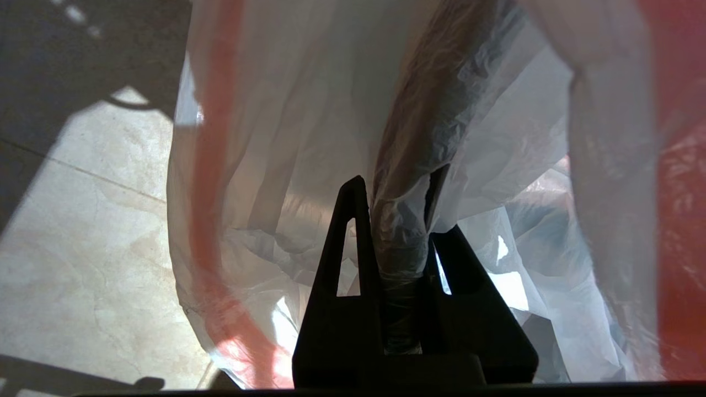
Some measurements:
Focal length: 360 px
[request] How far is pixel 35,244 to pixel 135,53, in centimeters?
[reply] 23.9
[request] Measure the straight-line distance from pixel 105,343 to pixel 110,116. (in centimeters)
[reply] 28.7
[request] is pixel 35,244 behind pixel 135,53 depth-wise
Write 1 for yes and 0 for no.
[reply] 1
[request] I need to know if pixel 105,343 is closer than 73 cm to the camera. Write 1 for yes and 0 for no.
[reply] 1
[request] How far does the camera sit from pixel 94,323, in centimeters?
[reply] 42.3
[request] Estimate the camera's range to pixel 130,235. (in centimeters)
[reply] 38.2
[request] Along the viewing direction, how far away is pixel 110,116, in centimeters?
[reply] 33.1
